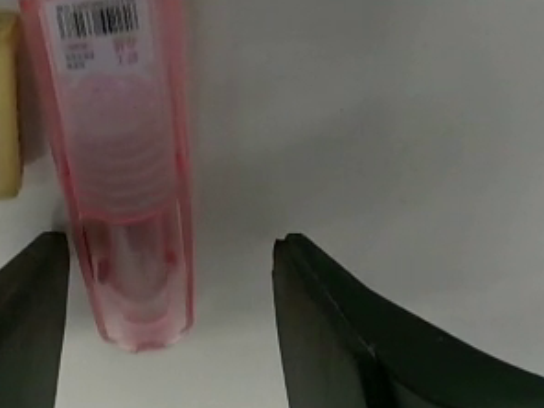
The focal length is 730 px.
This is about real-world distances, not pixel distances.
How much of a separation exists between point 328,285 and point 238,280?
0.047m

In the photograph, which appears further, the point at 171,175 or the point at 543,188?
the point at 543,188

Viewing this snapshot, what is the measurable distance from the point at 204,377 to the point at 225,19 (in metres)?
0.085

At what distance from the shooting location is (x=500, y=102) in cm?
15.1

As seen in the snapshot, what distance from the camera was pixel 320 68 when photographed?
0.455 ft

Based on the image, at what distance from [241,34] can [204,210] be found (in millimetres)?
38

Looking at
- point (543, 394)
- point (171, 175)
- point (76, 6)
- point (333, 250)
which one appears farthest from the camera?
point (333, 250)

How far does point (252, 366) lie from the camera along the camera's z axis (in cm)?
17.2

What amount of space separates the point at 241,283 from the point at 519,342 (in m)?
0.072

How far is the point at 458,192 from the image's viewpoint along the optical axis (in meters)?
0.159

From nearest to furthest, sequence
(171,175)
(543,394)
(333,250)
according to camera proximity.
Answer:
1. (543,394)
2. (171,175)
3. (333,250)

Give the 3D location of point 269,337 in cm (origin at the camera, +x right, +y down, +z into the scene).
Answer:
(-0.1, 3.0, 16.9)

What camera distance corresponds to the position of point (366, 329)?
9.7cm

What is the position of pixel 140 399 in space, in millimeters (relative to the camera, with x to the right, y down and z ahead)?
(-31, 46, 170)

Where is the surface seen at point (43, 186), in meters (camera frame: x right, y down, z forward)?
(-0.045, -0.003, 0.139)

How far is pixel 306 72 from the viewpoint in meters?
0.139

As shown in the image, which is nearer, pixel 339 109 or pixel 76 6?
pixel 76 6

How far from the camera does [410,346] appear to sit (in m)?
0.091

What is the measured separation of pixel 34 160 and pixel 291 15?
0.056m

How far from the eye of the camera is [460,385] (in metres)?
0.077

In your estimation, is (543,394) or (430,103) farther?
(430,103)

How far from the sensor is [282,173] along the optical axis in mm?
148
